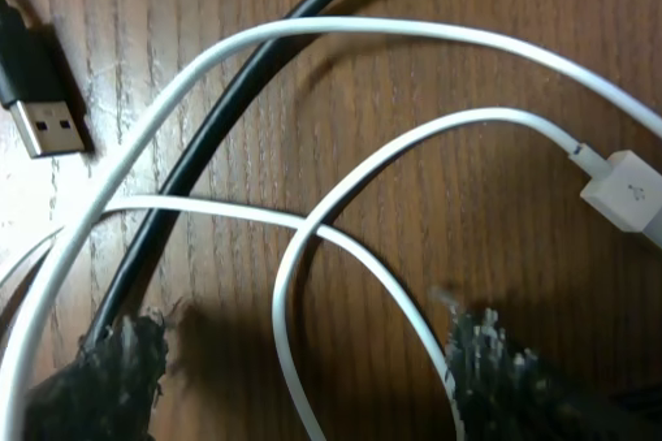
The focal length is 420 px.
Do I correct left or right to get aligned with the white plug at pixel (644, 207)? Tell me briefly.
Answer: Right, I think.
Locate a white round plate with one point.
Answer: I don't see any white round plate in this image.
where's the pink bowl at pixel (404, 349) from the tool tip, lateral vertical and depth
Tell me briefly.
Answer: I don't see a pink bowl.
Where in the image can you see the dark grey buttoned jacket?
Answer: I can't answer that: there isn't a dark grey buttoned jacket in the photo.
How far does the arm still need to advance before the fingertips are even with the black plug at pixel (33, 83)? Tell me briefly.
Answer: About 1.0 in.
